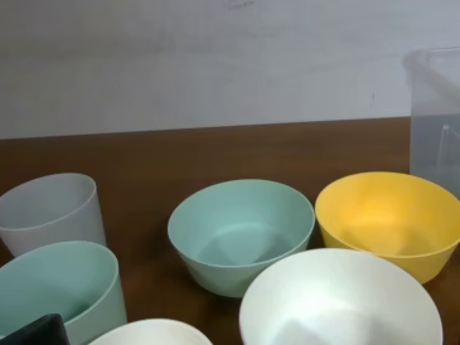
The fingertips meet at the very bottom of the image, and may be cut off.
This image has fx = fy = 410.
Please estimate the fingertips' distance from the small teal bowl at (241,224). (in cm)
Distance from the fingertips to the small teal bowl at (241,224): 29.9 cm.
Please estimate the fingertips' distance from the yellow bowl at (390,215). (in cm)
Distance from the fingertips to the yellow bowl at (390,215): 31.7 cm.
Please estimate the fingertips' distance from the white bowl at (342,325). (in cm)
Distance from the fingertips to the white bowl at (342,325): 20.3 cm.
Please estimate the fingertips' distance from the white cup at (54,199). (in cm)
Distance from the fingertips to the white cup at (54,199): 30.4 cm.
